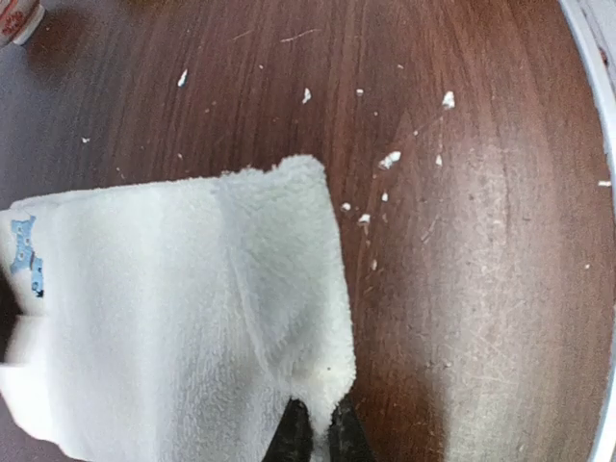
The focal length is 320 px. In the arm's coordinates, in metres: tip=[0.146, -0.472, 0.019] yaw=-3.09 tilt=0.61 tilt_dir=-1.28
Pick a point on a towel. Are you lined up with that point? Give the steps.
Towel: at (185, 303)
Spot straight below the gripper: (319, 408)
Offset right in the picture ≈ -0.050 m
Offset up in the picture ≈ 0.033 m
Picture right, in the arm's axes = (cos(yaw), sin(yaw)) = (cos(-3.09), sin(-3.09)) = (-0.999, -0.052)
Picture up, in the arm's axes = (-sin(yaw), cos(yaw)) = (0.052, -0.999)
Move = offset right · picture right + offset up · picture up = -0.050 · (-0.999, -0.052) + 0.033 · (0.052, -0.999) = (0.052, -0.030) m
Target = tip + move = (0.146, -0.472) + (0.052, -0.030) = (0.198, -0.502) m
Length of the move = √(0.052² + (-0.030)²) = 0.060 m
Lined up (within 0.02 m)? 0.060 ≥ 0.02, so no
